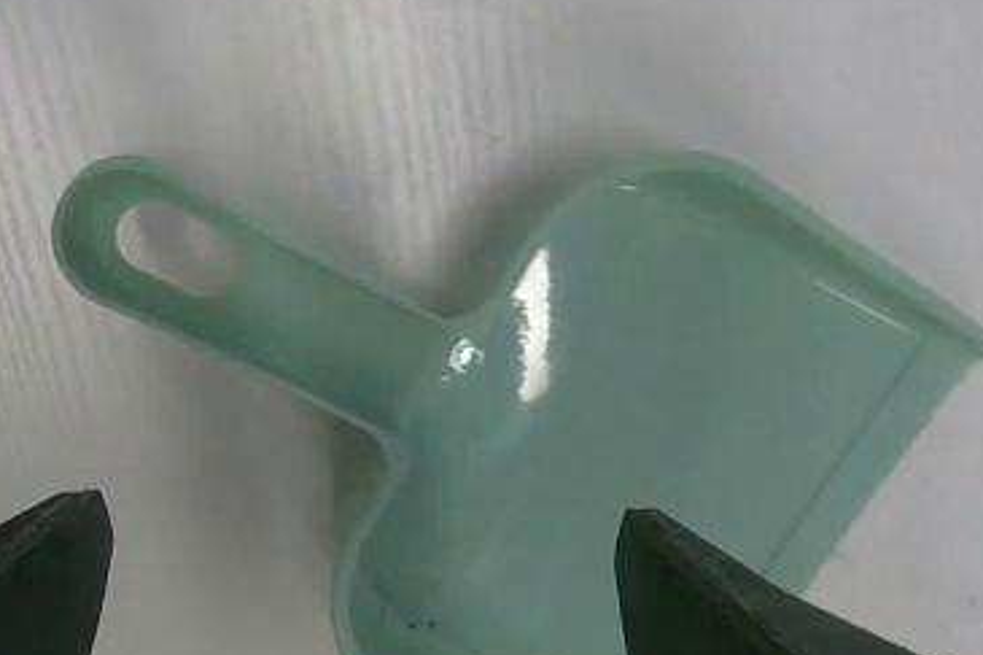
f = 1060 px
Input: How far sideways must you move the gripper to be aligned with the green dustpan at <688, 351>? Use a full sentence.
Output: For the fingers to line up with the green dustpan at <688, 351>, the hand should shift 74 mm right.
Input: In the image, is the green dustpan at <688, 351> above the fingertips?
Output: Yes.
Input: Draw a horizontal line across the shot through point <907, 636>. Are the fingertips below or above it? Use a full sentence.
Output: The fingertips appear above point <907, 636> in the shot.
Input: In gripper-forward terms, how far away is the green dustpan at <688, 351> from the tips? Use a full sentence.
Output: Measured along the approach axis, the fingertips are short of the green dustpan at <688, 351> by 88 mm.
